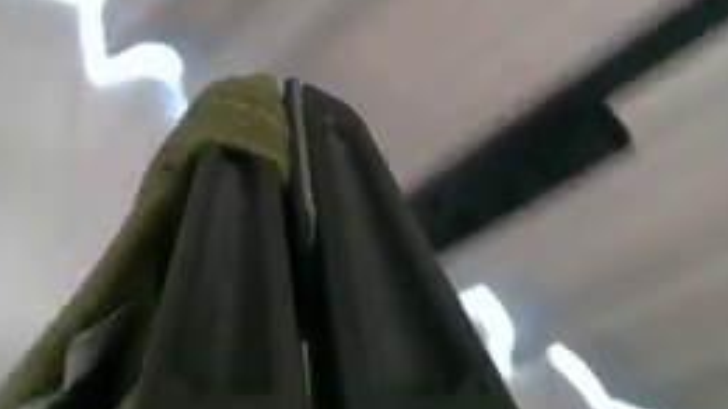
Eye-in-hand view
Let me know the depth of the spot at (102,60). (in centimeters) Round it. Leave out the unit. 120
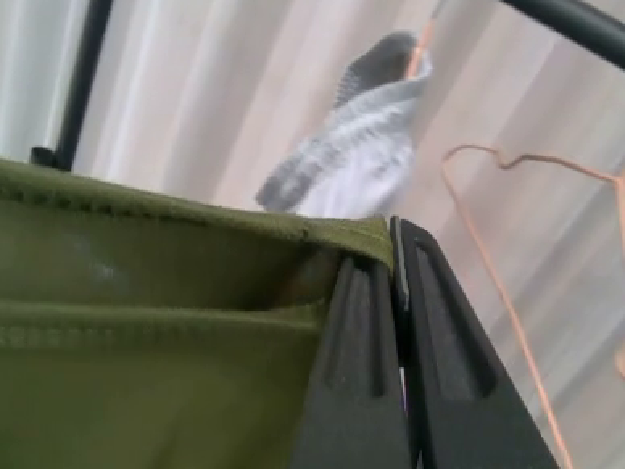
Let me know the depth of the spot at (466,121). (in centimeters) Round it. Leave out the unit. 101
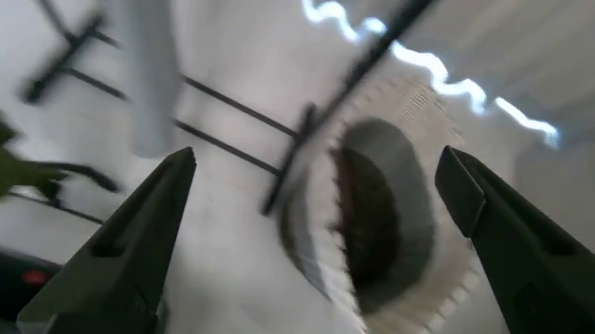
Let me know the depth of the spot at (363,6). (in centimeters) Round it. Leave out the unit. 114
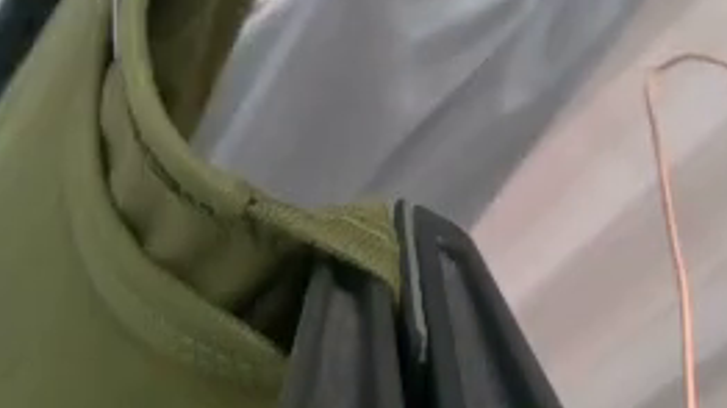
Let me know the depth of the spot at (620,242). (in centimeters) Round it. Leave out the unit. 116
